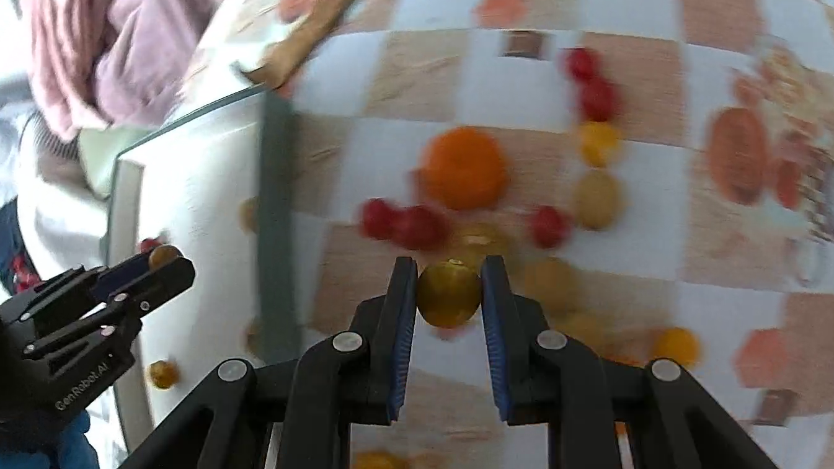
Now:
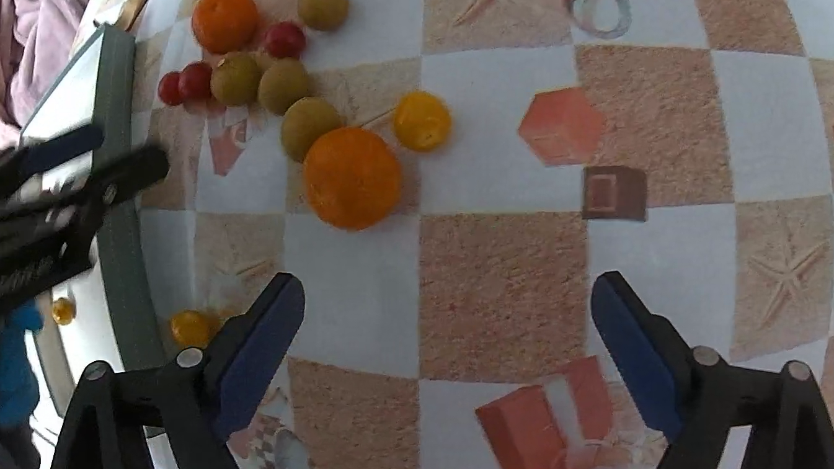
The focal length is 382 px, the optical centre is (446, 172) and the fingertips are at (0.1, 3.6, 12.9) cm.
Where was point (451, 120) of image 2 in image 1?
[693, 346]
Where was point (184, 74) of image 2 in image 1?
[408, 217]
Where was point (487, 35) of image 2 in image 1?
[731, 272]
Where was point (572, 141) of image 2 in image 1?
[764, 370]
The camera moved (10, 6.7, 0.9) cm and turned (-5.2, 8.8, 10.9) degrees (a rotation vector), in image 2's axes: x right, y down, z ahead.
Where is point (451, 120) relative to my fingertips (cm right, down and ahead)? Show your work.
Same point in image 1: (693, 346)
Lens distortion: too large to triangulate
Estimated depth ≈ 13.9 cm
Right of the camera = (x - centre x) × depth / focal length = (451 - 446) × 13.9 / 382 = 0.2 cm
Down from the camera = (y - centre y) × depth / focal length = (120 - 172) × 13.9 / 382 = -1.9 cm
From the fingertips = (right, down, depth) - fingertips = (0.2, -1.9, 13.9) - (0.1, 3.6, 12.9) = (0.1, -5.5, 1.0) cm
Between the fingers? no
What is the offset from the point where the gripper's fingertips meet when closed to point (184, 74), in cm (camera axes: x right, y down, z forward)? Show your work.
Same point in image 1: (408, 217)
Lens distortion: too large to triangulate
Estimated depth ≈ 17.0 cm
Right of the camera ≈ -14.5 cm
Down from the camera ≈ -5.5 cm
From the fingertips = (right, down, depth) - fingertips = (-14.5, -5.5, 17.0) - (0.1, 3.6, 12.9) = (-14.6, -9.1, 4.1) cm
Between the fingers? no
